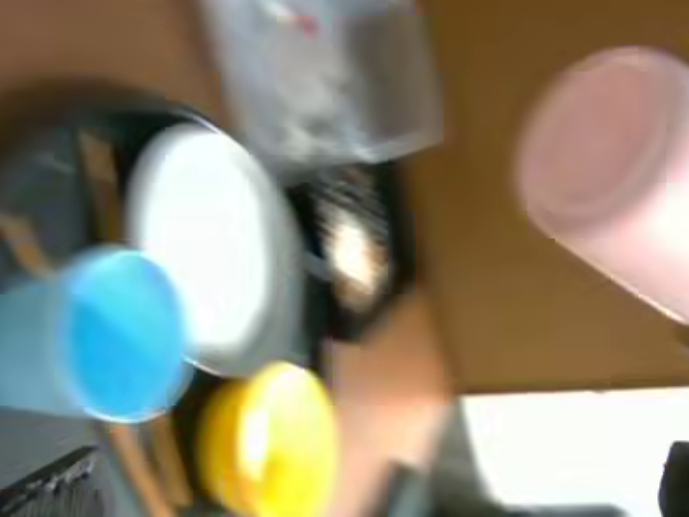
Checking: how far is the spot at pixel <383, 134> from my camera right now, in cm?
About 62.2 centimeters.

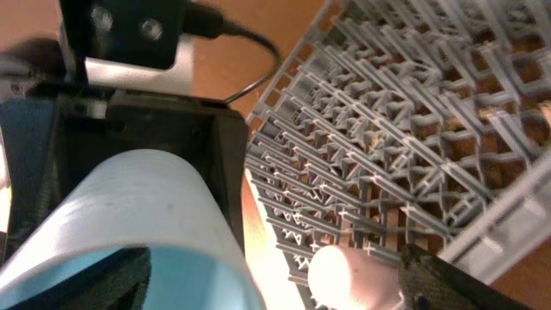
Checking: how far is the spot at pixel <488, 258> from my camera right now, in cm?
About 22.0 centimeters.

